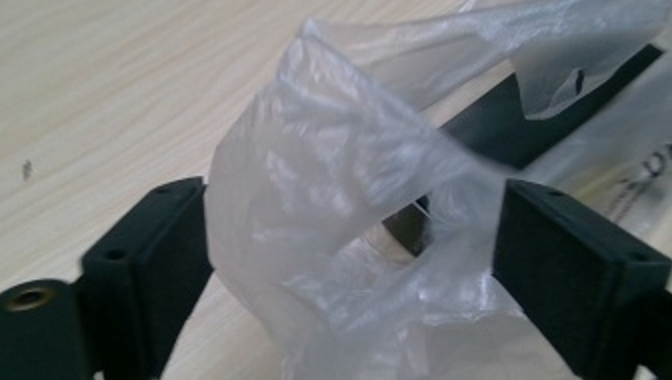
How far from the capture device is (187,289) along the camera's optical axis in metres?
0.089

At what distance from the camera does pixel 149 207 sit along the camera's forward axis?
0.087 metres

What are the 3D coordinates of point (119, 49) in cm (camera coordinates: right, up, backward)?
(-16.8, 10.9, -33.3)

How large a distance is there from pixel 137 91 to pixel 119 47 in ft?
0.161

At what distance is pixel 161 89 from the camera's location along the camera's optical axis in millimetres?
315

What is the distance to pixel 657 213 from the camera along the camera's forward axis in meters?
0.275

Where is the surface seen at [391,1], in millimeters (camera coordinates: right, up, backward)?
(45, 155, -364)

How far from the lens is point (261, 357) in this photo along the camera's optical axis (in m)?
0.231

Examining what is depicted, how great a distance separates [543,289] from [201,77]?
11.46 inches

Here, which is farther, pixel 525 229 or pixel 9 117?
pixel 9 117

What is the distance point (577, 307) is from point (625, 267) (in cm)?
1.3

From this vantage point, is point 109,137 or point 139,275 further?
point 109,137

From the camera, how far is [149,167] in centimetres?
28.5

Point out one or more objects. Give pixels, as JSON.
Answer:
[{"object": "bag", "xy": [349, 257]}]

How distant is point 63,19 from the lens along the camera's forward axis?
0.347 metres

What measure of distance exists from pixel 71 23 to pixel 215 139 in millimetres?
171

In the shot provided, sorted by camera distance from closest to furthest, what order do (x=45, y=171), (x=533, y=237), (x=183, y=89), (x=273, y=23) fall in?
(x=533, y=237)
(x=45, y=171)
(x=183, y=89)
(x=273, y=23)

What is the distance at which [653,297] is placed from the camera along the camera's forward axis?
7.2cm
